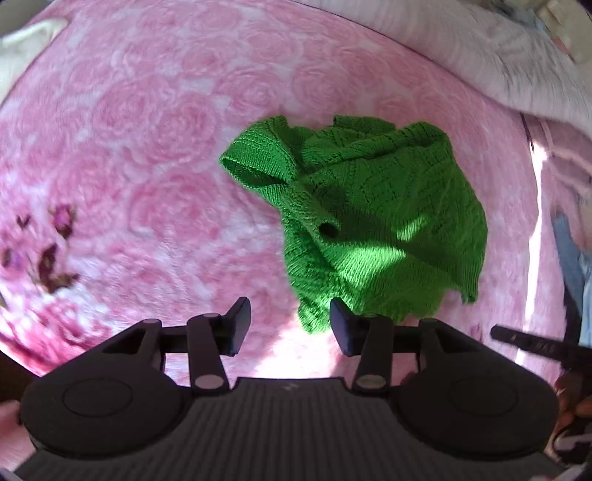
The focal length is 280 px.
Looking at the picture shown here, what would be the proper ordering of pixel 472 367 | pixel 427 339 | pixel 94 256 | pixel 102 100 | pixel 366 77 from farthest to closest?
1. pixel 366 77
2. pixel 102 100
3. pixel 94 256
4. pixel 427 339
5. pixel 472 367

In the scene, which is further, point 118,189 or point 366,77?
point 366,77

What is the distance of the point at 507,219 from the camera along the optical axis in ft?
1.628

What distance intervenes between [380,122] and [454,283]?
280mm

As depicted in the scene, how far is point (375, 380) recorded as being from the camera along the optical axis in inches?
2.39

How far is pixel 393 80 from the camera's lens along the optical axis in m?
0.494

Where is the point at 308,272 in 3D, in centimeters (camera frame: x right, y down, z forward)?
(1.9, 3.7, 28.2)

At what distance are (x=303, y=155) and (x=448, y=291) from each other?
0.315 meters

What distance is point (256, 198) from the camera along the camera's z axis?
0.346 metres

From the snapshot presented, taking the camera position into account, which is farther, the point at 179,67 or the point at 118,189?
the point at 179,67

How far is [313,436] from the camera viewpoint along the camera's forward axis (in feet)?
0.143

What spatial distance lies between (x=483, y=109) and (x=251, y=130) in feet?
2.283

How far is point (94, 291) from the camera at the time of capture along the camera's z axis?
0.847 ft

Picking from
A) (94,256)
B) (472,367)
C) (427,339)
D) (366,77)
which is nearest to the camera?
(472,367)

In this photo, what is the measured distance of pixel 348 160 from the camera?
302mm

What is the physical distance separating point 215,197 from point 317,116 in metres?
0.214

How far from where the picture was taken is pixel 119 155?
0.310 m

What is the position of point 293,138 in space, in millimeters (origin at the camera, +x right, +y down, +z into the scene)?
(6, -135, 363)

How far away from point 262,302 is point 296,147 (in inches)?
7.89

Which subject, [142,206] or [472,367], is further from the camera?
[142,206]

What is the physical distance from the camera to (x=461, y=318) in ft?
1.272

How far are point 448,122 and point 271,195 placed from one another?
47.4 centimetres

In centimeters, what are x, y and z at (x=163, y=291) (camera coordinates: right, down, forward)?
(-14.3, 6.2, 28.6)
